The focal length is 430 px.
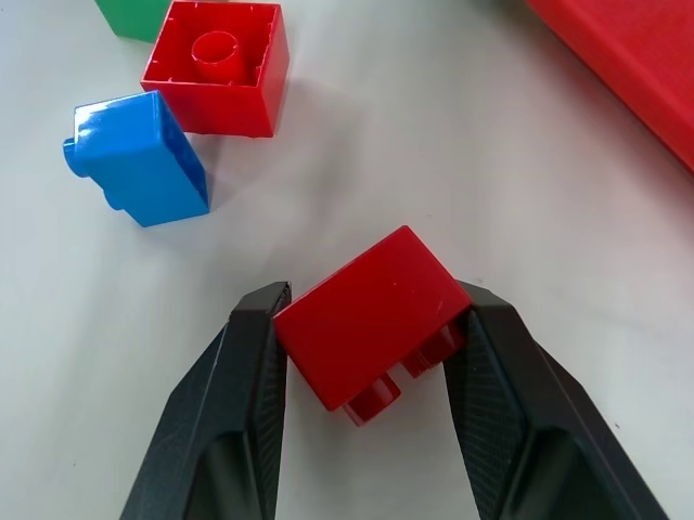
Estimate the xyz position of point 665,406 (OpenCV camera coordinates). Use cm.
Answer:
(7.5, 3.4, 9.8)

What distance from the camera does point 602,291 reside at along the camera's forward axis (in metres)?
0.11

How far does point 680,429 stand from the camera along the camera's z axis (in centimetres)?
9.6

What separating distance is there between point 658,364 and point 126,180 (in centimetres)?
13.4

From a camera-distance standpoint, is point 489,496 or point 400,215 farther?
point 400,215

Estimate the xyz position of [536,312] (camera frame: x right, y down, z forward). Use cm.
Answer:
(4.8, 1.3, 10.5)

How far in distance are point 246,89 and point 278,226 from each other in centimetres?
3.6

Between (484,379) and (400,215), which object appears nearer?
(484,379)

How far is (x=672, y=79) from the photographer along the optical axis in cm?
10.6

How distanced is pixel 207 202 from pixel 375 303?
0.206 feet

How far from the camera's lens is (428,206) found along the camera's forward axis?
116mm

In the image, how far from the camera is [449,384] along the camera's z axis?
8.6cm

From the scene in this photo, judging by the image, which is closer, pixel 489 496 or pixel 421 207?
pixel 489 496

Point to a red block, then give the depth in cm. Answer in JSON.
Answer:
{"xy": [373, 308], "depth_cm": 7.6}

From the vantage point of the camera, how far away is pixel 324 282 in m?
0.08

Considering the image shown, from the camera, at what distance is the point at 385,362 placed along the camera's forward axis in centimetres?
7.3

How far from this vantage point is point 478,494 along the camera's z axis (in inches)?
2.82

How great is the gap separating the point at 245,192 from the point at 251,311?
0.05m
